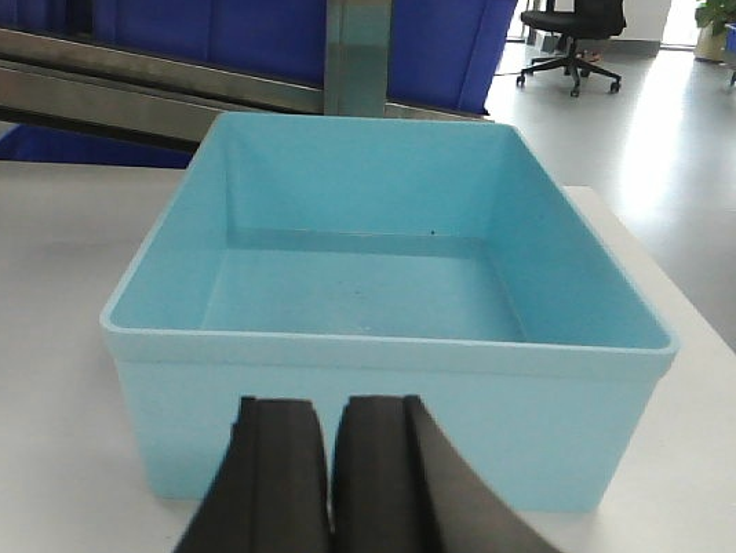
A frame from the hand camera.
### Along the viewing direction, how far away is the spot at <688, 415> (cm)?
41.2

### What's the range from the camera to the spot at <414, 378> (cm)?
29.7

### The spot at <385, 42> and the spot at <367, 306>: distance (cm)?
30.0

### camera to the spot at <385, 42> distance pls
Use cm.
65.6

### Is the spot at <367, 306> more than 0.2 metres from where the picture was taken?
yes

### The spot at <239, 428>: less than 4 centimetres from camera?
no

